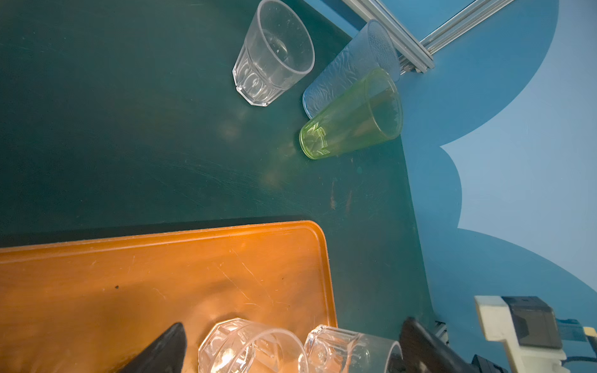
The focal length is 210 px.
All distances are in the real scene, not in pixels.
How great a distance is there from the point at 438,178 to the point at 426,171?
0.116ft

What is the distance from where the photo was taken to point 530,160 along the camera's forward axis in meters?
0.49

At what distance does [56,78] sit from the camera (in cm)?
19.0

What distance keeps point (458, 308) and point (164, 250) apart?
695 mm

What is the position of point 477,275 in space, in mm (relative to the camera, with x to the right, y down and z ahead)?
(447, 208, 526)

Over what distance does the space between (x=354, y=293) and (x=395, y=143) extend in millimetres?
401

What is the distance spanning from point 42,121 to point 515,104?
0.78 metres

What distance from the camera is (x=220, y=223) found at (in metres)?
0.25

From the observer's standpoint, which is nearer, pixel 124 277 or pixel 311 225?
pixel 124 277

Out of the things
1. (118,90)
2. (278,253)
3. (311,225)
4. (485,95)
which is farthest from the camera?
(485,95)

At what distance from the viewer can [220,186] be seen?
261mm

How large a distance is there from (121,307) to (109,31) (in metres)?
0.25

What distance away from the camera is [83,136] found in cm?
19.0

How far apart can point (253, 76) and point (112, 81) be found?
0.14 m

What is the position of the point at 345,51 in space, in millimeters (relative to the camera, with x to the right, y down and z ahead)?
(65, -176, 323)

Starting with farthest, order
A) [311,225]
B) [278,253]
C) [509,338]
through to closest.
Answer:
[311,225] → [278,253] → [509,338]

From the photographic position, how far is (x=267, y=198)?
301mm

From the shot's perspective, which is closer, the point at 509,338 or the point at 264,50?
the point at 509,338

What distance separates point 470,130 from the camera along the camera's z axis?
57.2 centimetres

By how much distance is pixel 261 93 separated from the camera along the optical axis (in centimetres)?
29.7

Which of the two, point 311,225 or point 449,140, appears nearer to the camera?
point 311,225

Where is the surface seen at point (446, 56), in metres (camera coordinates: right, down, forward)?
(0.397, -0.323, 0.623)

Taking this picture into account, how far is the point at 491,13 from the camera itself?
1.782 ft
